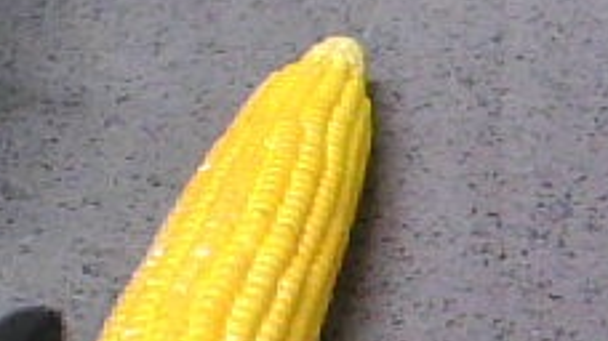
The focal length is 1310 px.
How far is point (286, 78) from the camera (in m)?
0.414
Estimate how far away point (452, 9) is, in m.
0.512
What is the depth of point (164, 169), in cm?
43.6
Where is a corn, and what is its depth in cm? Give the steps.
Position in the image: (209, 337)
Endpoints: (150, 250), (324, 310)
Size in the image = sqrt((324 - 150)^2 + (310 - 250)^2) = 184 px
Actual size ≈ 4.8 cm
Depth = focal length * actual size / size in the image = 1310 * 4.8 / 184 = 34.2 cm
